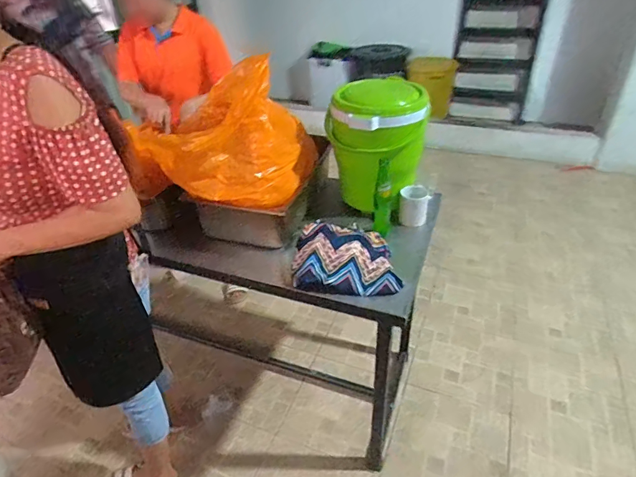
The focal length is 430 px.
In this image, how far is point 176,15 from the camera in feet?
4.929

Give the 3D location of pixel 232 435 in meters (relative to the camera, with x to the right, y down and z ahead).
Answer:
(-0.314, 0.718, 1.555)

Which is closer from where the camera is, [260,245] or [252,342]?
[260,245]

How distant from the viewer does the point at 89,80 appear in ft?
6.338

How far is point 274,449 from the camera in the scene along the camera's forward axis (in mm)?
1529

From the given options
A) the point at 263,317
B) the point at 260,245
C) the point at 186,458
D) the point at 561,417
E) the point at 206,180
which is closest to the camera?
the point at 206,180

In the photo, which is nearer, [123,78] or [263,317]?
[123,78]

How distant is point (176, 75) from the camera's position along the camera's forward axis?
156.5 cm

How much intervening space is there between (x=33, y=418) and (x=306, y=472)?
39.08 inches

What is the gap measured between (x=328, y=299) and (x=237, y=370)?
2.840 ft

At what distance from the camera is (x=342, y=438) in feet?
5.053

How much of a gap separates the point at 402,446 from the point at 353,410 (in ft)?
0.695

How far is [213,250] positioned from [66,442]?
3.215ft

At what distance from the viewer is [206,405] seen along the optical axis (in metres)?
1.598

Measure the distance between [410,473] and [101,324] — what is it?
1093 millimetres

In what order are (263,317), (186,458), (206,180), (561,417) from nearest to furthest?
1. (206,180)
2. (186,458)
3. (561,417)
4. (263,317)

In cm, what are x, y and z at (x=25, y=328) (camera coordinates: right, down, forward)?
(-64.2, 19.8, 92.8)

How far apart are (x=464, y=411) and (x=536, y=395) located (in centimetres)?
30.2

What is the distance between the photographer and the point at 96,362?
3.365 feet

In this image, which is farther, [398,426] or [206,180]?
[398,426]

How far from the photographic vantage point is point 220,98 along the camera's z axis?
108.4cm

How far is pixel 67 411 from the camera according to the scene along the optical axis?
158.7cm

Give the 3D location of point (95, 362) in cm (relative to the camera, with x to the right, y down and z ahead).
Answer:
(-53.8, 30.1, 102.5)
